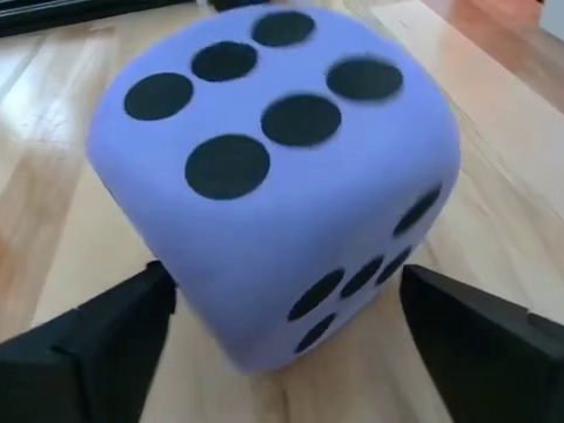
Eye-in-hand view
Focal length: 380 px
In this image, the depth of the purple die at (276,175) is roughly 3.1 in.
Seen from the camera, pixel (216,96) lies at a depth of 3.6 in.
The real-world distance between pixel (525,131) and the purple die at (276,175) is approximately 7.0 in.
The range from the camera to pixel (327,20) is 4.2 in.
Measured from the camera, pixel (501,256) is 6.0 in away.
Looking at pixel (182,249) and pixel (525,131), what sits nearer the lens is pixel (182,249).
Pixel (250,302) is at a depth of 3.0 in.
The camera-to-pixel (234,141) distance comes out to 3.3 in.
